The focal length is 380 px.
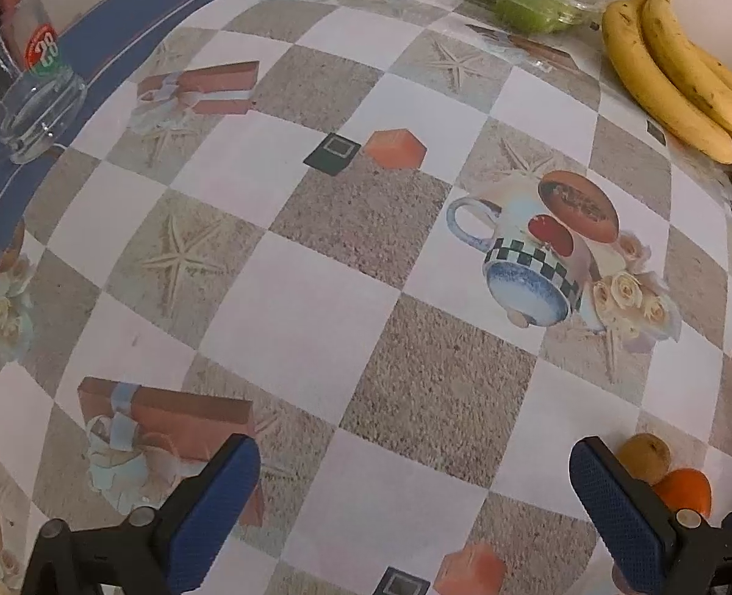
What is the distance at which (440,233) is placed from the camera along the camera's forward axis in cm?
16.7

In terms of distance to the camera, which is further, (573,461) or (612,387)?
(612,387)

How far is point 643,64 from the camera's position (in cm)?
19.0

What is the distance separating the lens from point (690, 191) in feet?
0.62

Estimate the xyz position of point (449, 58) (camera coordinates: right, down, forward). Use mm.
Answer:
(49, -159, 206)

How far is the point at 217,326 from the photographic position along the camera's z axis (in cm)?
15.0

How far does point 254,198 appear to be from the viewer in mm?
170

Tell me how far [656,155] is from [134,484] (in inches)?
14.35

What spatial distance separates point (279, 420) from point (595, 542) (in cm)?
15.4

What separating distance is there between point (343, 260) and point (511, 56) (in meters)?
0.20

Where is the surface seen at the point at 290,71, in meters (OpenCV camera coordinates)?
(-0.050, -0.138, 0.197)

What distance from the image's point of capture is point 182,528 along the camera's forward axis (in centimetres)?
6.2

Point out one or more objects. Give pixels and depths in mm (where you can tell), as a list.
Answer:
- brown fruit (643, 456): 117 mm
- glass mug (18, 93)

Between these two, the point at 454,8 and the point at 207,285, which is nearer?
the point at 207,285

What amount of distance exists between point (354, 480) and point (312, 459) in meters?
0.02

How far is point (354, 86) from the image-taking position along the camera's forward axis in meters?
0.19

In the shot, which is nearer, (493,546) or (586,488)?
(586,488)

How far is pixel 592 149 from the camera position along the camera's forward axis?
19.0 centimetres
